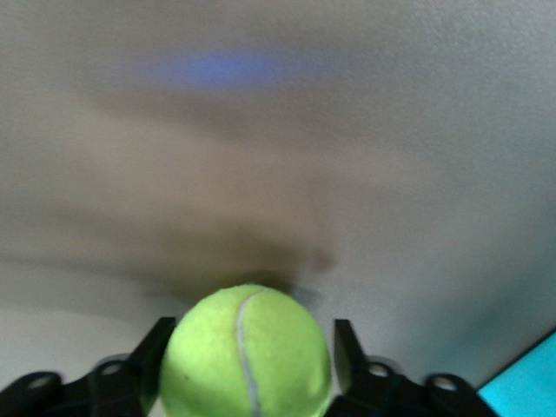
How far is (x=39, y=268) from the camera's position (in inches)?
5.27

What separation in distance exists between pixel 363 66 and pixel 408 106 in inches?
0.81

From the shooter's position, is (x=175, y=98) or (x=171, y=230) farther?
(x=171, y=230)

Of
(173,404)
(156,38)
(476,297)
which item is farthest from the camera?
(476,297)

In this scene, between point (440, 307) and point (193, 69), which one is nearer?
point (193, 69)

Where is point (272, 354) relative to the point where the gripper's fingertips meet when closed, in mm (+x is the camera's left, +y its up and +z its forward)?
(-8, 10, -49)

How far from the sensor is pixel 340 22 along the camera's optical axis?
0.09 metres

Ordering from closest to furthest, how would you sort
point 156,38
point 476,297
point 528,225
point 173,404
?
point 156,38, point 173,404, point 528,225, point 476,297

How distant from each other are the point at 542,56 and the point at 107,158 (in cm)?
13.9

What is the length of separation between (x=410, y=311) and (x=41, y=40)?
0.599 feet

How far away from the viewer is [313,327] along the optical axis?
131 mm

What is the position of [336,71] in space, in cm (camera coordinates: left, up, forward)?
(-1.7, 4.1, 9.8)

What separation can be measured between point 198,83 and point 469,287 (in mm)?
154

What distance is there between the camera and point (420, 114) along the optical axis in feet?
0.36

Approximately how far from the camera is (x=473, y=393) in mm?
98

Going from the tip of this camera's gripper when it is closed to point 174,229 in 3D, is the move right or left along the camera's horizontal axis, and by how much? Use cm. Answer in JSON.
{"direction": "left", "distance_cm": 3.0}

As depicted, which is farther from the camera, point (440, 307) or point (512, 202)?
point (440, 307)

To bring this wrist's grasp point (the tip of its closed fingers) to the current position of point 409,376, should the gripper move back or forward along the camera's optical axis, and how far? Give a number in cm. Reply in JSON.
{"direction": "forward", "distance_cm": 5.0}

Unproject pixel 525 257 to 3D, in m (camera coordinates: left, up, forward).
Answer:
(-0.114, -0.022, 0.154)

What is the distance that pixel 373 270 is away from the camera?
0.496 ft

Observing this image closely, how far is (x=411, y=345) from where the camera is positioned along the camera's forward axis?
0.628 ft

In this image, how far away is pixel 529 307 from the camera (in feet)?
0.59

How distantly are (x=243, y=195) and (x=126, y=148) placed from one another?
0.04m

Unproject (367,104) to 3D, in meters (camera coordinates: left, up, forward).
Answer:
(-0.027, 0.033, 0.105)

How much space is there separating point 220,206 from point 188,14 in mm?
62

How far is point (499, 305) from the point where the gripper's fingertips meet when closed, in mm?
127

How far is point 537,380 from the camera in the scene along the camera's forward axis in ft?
0.64
